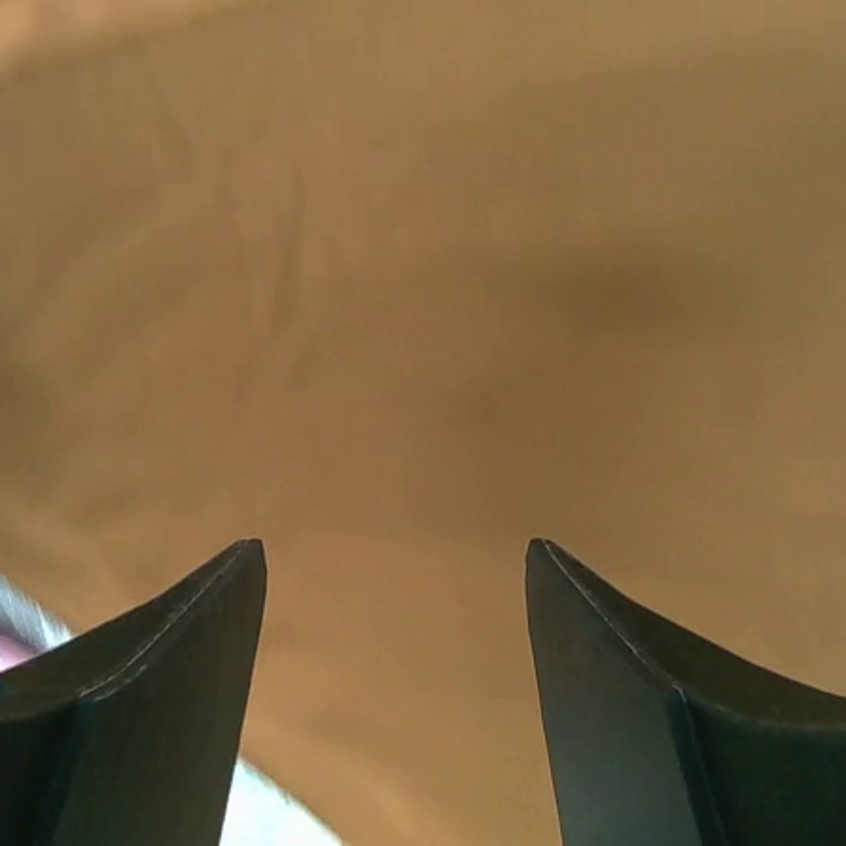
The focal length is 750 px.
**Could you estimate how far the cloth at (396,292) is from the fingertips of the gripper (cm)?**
11.5 cm.

